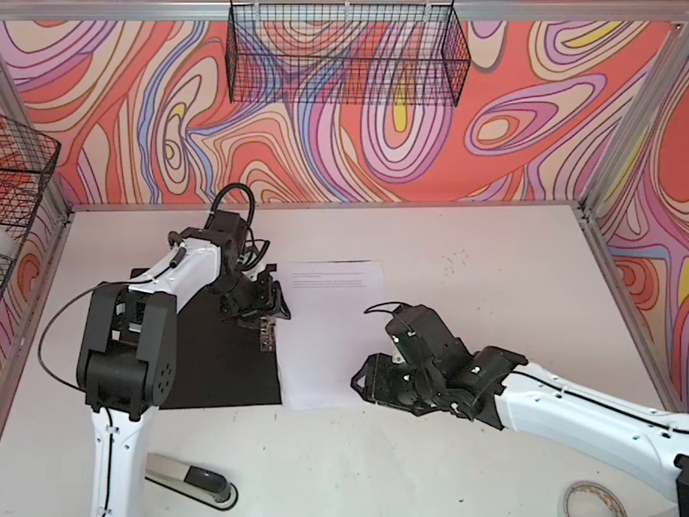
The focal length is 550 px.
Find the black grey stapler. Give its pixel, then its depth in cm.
(208, 487), 79.9 cm
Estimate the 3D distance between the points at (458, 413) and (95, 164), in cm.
91.9
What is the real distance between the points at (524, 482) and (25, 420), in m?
0.81
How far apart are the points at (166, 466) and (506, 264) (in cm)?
75.7
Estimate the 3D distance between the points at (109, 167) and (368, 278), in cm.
60.5
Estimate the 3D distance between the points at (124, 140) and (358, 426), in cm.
73.5
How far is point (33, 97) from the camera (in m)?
1.05
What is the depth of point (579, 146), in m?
1.18
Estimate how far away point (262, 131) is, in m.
1.14
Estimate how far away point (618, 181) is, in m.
1.19
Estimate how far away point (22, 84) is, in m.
1.03
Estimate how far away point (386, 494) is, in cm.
84.9
